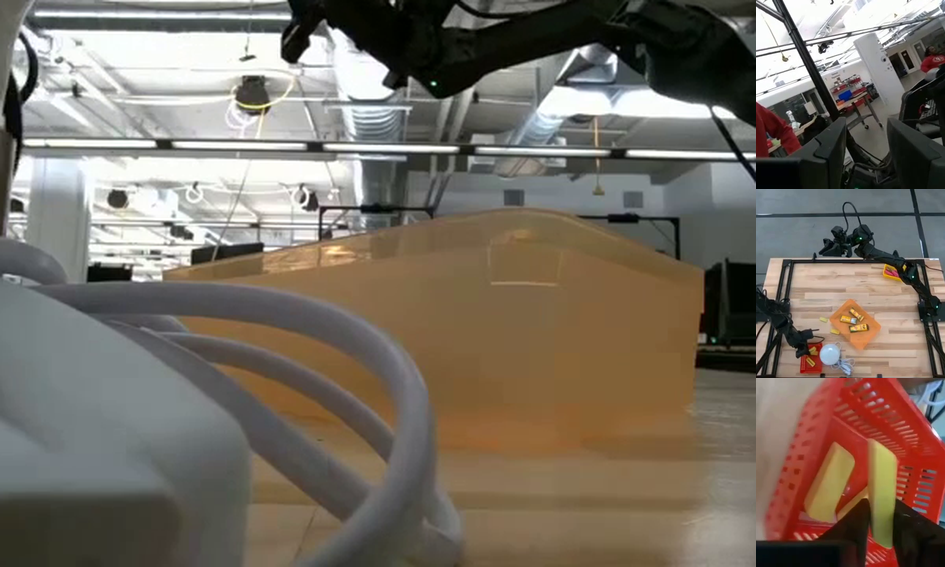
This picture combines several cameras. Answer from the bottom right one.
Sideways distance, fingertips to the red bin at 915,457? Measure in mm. right by 48 mm
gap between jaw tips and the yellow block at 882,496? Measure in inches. 1.1 in
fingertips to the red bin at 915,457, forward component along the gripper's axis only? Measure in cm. 9.2 cm
